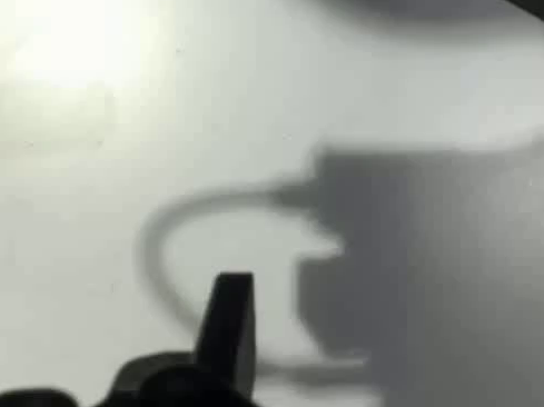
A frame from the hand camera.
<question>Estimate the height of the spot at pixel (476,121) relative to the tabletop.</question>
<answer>0.0 cm</answer>
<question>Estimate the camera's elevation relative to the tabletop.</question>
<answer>42.8 cm</answer>
